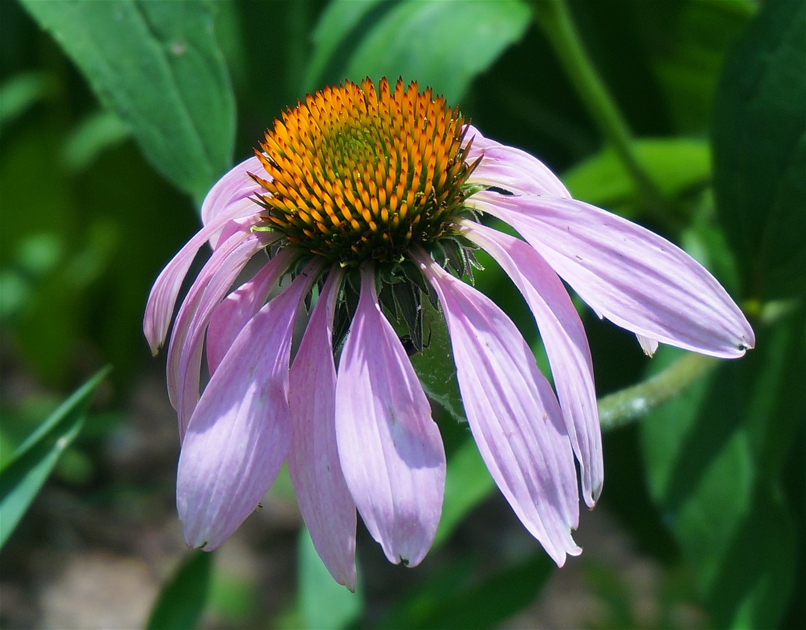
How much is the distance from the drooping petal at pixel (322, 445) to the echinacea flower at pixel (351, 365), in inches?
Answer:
Roughly 0.4 inches.
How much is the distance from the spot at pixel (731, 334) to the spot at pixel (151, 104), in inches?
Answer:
Roughly 3.8 inches.
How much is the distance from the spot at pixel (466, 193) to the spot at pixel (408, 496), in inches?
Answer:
Roughly 2.0 inches.
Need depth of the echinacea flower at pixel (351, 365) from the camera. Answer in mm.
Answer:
Close to 161 millimetres.
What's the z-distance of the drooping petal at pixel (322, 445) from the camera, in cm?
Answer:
The drooping petal at pixel (322, 445) sits about 16.1 centimetres away.
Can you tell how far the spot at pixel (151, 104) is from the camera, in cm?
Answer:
Roughly 20.1 centimetres from the viewpoint.
